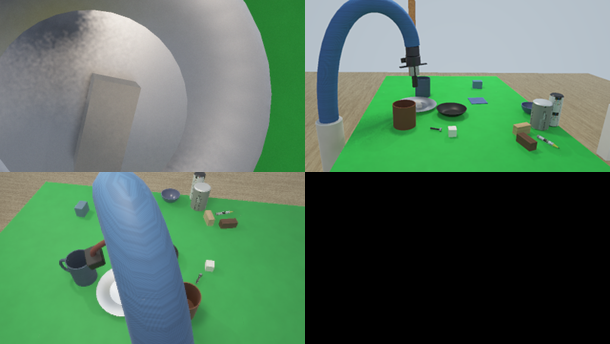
> How far into the scene is the plate at (x=35, y=69), counting from the camera?
About 19.0 cm.
> Guess how far the spot at (x=175, y=150) is from the lens.
About 21.8 cm.
> How far does the spot at (x=40, y=140) lie from the point of view of this shot?
About 19.9 cm.
> Is the spot at (x=218, y=113) nearer than 10 cm to the camera or not? Return a boolean.
False
> How far away from the viewer does the spot at (x=168, y=26) sit?
About 19.8 cm.
> Find the depth of the spot at (x=248, y=57).
About 20.4 cm.
> Report the point-to-point distance between the plate at (x=35, y=69) and the spot at (x=74, y=75).
About 2.1 cm.
> What distance separates the spot at (x=74, y=75) from the camera?
About 19.6 cm.
